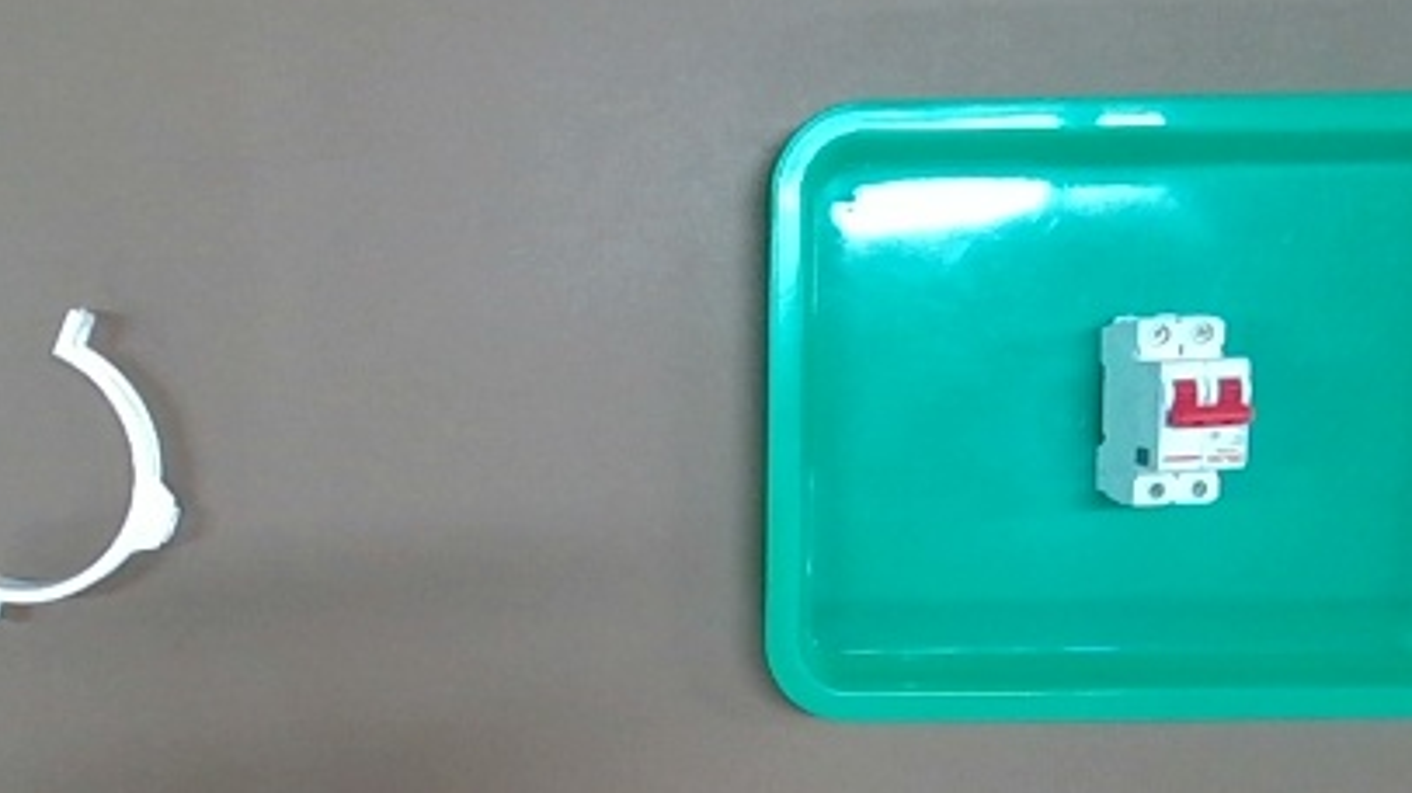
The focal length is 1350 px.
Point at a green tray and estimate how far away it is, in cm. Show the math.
Position in the image: (1382, 245)
Edge pixels: (1173, 99), (1173, 718)
Size in the image = 718 - 99 = 619 px
True size ≈ 26.3 cm
Depth = focal length × true size / size in the image = 1350 × 26.3 / 619 = 57.4 cm
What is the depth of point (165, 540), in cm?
61.9
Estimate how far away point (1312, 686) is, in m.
0.590
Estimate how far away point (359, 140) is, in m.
0.585
